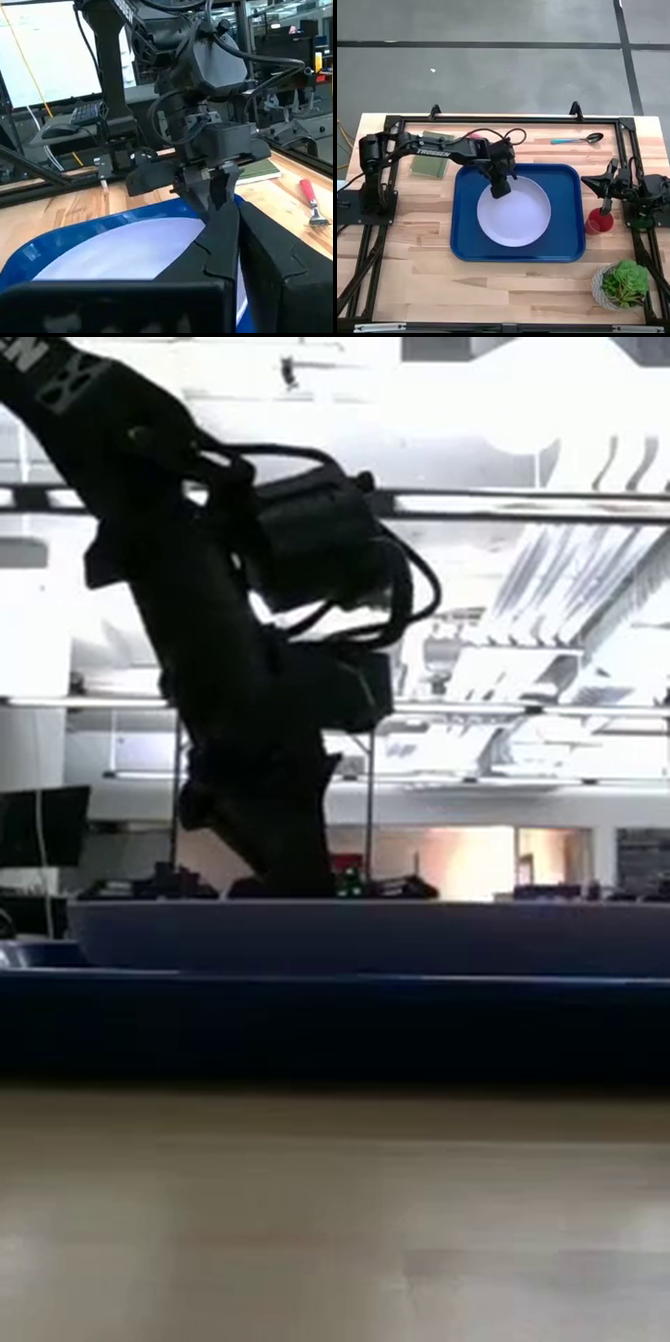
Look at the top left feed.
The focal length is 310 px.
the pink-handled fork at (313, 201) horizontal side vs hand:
right
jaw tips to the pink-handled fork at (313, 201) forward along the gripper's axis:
13.8 inches
